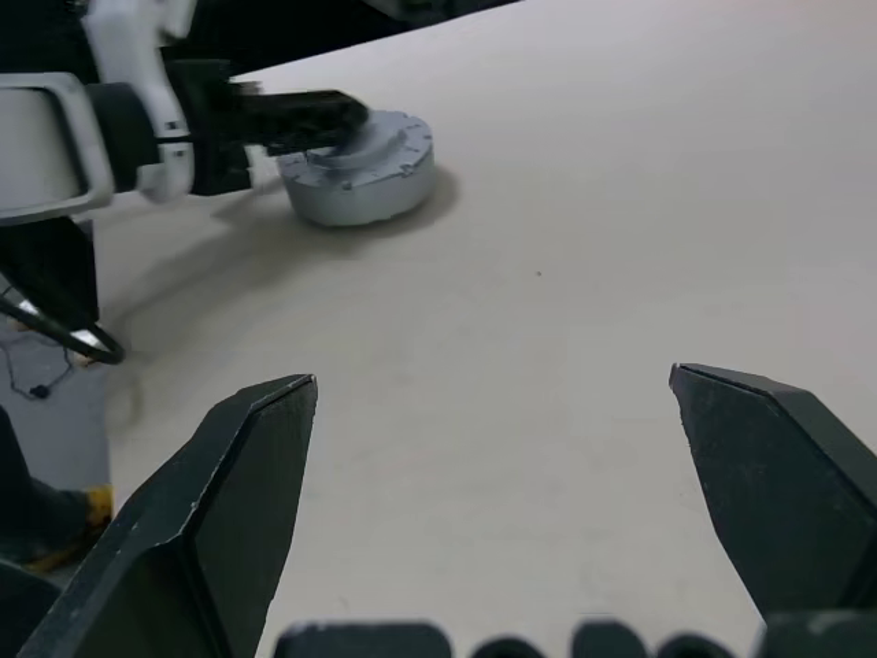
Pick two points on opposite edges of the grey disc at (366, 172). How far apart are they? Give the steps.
Actual size ≈ 9.0 cm
Edge pixels: (295, 209), (432, 139)
Size in the image = √((432 − 295)² + (209 − 139)²) = 154 px
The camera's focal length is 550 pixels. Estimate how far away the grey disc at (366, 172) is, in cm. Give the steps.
Distance = focal length × actual size / size in the image = 550 × 9.0 / 154 = 32.1 cm
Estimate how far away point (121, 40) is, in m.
0.243
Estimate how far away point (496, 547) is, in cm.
18.4
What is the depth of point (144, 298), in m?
0.312
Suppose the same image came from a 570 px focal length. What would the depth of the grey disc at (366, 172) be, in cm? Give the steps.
Distance = focal length × actual size / size in the image = 570 × 9.0 / 154 = 33.3 cm
